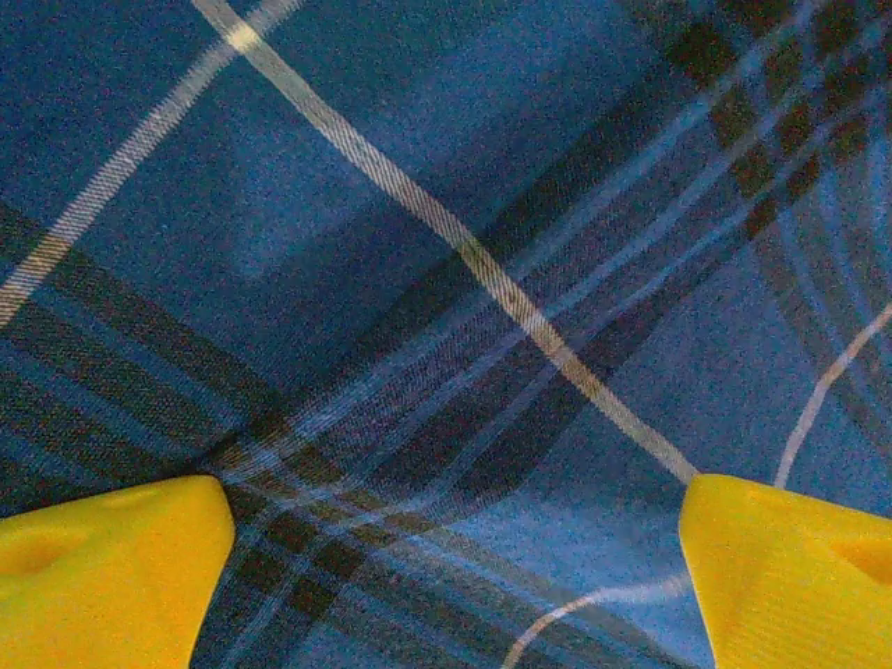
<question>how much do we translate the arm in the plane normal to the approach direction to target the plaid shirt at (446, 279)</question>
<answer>left by 0.1 cm, then up by 3.6 cm</answer>
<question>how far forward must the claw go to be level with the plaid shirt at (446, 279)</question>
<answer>around 1.3 cm</answer>
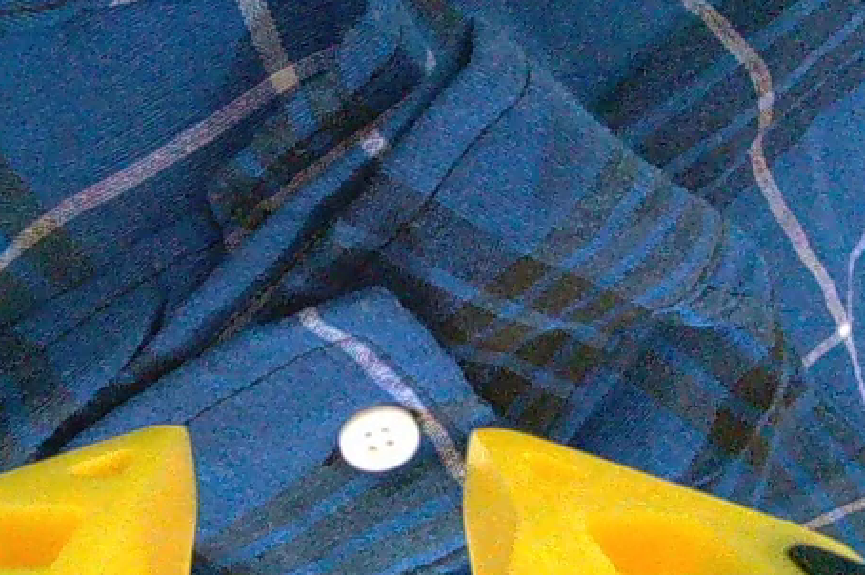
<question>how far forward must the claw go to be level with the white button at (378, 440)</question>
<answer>around 1.7 cm</answer>
